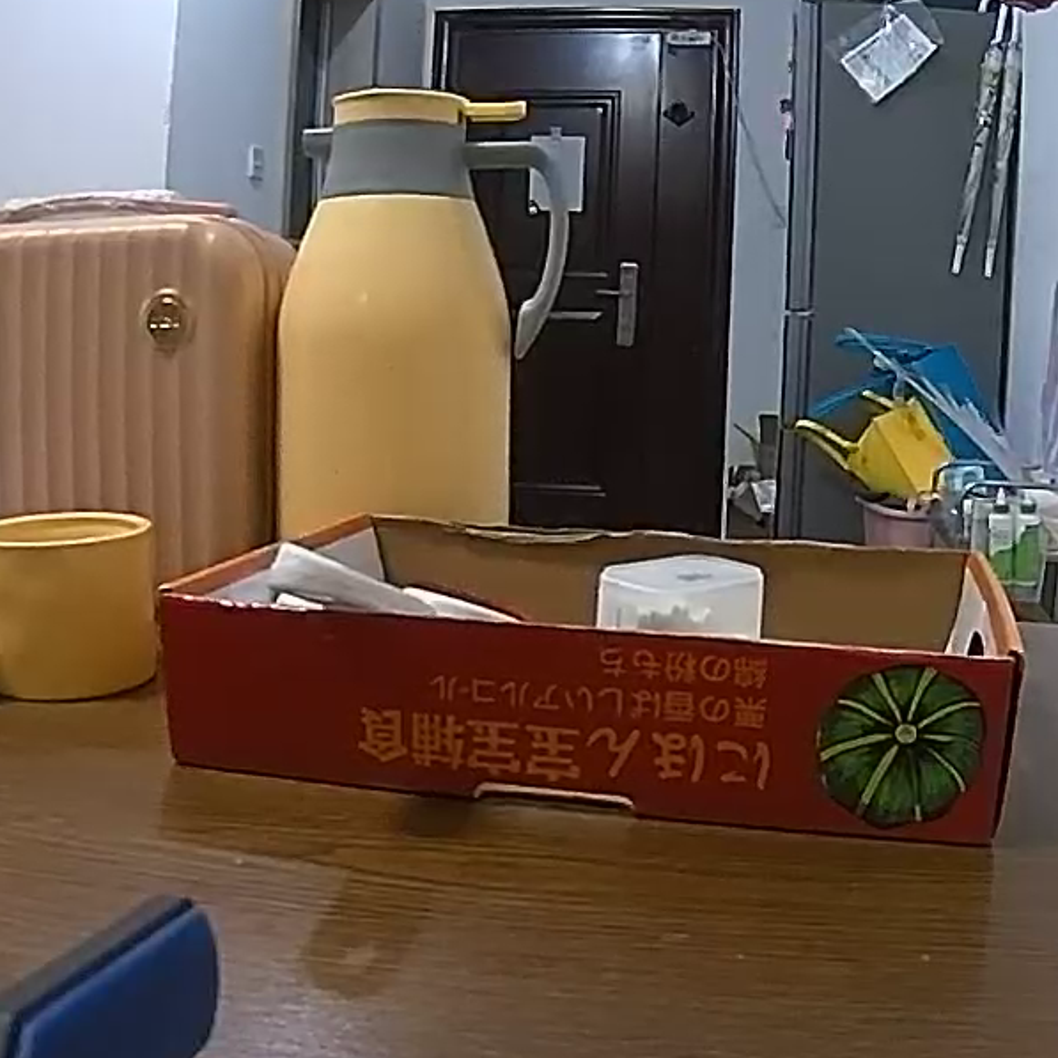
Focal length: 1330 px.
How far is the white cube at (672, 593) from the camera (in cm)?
51.9
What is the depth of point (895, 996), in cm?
35.3
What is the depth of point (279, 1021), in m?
0.326
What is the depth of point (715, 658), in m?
0.459
